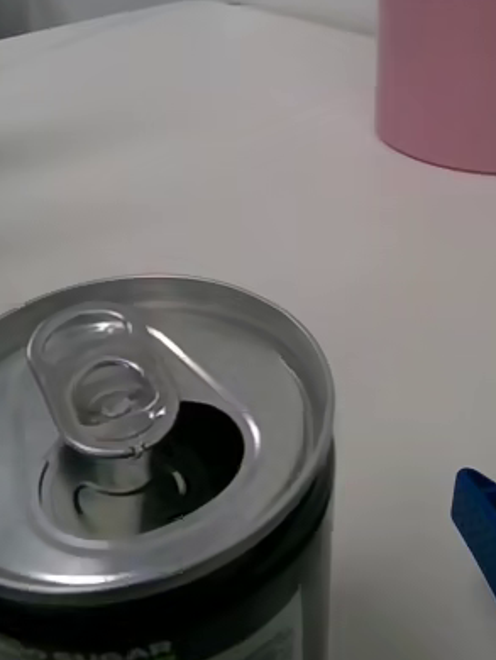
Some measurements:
The can at 126,523 sits 6.9 cm from the camera.
The estimated depth of point 210,368 from the camera is 8.4 cm.
Along the camera's viewing axis, point 27,17 is 143.1 cm out.
From the viewpoint of this photo, point 115,264 is 30.7 cm away.
Point 17,127 lies at roughly 47.2 cm from the camera.
